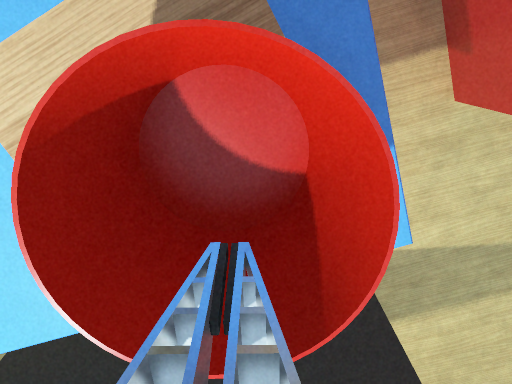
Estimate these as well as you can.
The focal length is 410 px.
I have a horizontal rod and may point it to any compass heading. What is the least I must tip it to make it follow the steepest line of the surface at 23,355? 90°.
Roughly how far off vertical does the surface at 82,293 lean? 3°.
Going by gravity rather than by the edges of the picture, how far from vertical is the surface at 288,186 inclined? 90°.
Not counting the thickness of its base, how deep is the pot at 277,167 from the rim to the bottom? 183 mm.
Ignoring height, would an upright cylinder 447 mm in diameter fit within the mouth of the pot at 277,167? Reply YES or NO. NO.
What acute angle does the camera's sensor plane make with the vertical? 71°.
